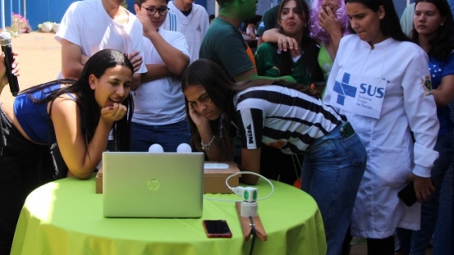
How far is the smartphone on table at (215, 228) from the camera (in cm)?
223.8
